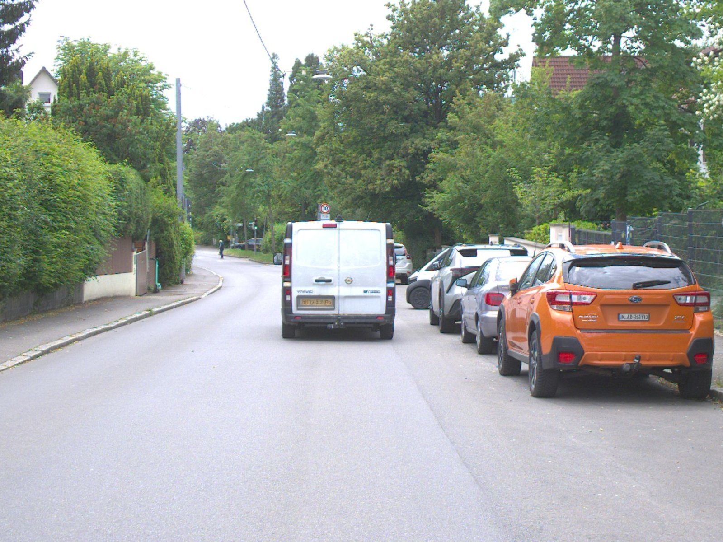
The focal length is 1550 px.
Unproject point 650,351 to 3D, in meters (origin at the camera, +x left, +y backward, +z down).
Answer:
(-2.82, -15.10, 0.78)

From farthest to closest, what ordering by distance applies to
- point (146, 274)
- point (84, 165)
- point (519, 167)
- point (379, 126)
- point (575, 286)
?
point (379, 126) > point (519, 167) > point (146, 274) > point (84, 165) > point (575, 286)

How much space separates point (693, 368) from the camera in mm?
15218

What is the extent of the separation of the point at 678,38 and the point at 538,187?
17.2 meters

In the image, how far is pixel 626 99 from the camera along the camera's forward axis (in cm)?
4081

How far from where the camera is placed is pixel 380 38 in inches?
3066

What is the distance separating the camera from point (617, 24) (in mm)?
39820

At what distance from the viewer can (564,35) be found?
139 ft

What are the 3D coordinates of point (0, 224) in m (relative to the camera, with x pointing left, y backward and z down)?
(5.79, -24.76, -0.74)

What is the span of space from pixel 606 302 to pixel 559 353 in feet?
2.32

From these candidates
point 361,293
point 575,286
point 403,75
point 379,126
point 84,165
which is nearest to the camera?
point 575,286

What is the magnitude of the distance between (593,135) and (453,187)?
96.9 ft

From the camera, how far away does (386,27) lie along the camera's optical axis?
75.8 meters

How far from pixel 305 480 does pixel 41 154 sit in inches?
710

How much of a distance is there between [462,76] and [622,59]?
3013cm

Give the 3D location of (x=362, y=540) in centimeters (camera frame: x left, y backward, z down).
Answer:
(-1, -811, 140)

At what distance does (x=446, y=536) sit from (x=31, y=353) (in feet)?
47.2

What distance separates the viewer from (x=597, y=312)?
49.8 feet

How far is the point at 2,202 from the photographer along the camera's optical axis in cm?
2374

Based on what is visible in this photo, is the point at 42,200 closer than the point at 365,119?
Yes

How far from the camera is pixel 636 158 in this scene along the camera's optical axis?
39.0 metres

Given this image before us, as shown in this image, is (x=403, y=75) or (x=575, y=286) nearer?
(x=575, y=286)

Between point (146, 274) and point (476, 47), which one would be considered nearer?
point (146, 274)
